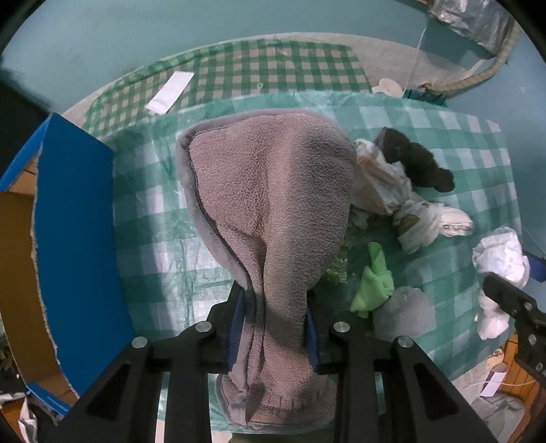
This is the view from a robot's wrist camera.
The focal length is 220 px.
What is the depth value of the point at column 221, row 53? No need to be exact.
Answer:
about 0.59 m
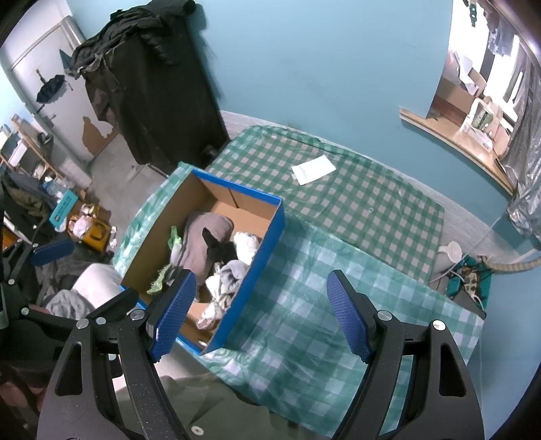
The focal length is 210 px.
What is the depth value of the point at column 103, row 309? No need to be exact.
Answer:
about 0.10 m
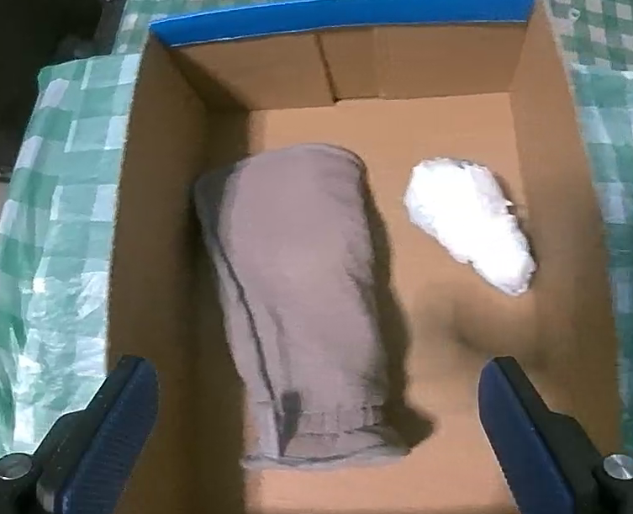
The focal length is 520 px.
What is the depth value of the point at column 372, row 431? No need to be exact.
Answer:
about 0.26 m
